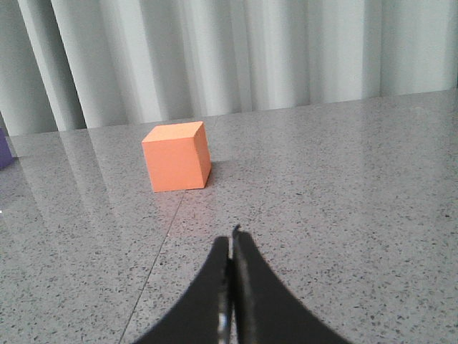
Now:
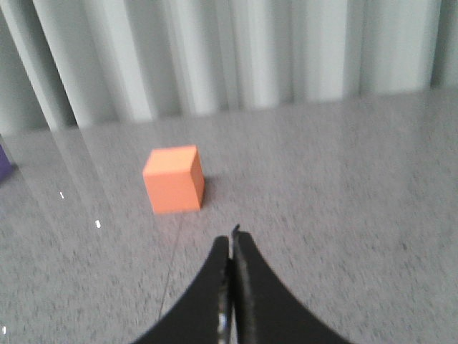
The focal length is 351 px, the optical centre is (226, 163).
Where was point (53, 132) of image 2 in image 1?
[60, 131]
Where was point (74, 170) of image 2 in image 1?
[75, 160]
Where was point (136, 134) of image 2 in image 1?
[143, 131]
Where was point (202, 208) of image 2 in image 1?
[206, 186]
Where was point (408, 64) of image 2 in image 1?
[432, 62]
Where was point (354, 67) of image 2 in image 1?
[374, 67]
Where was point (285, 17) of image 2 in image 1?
[300, 13]
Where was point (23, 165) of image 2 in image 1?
[25, 157]
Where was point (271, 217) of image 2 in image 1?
[284, 193]
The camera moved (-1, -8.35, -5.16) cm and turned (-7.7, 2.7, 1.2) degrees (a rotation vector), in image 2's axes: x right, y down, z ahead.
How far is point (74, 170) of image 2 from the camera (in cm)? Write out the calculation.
Match in image 1: (75, 160)
Lens distortion: small
Without the rotation = (75, 160) rotated by (7.7, -2.7, -1.2) degrees = (53, 115)
Disparity in y = 115 - 170 = -55 px
Pixels from centre = 115 - 163 = -48 px
Depth = (focal length * move down - pixels from centre * move ahead) / disparity = (351 * (-8.35) - (-48) * (-5.16)) / (-55) = (-2930.85 - 247.68) / (-55) = -3178.53 / (-55) = 57.8 cm
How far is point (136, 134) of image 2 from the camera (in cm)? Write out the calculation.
Match in image 1: (143, 131)
Lens distortion: small
Without the rotation = (143, 131) rotated by (7.7, -2.7, -1.2) degrees = (122, 84)
Disparity in y = 84 - 134 = -50 px
Pixels from centre = 84 - 163 = -79 px
Depth = (focal length * move down - pixels from centre * move ahead) / disparity = (351 * (-8.35) - (-79) * (-5.16)) / (-50) = (-2930.85 - 407.64) / (-50) = -3338.49 / (-50) = 66.8 cm
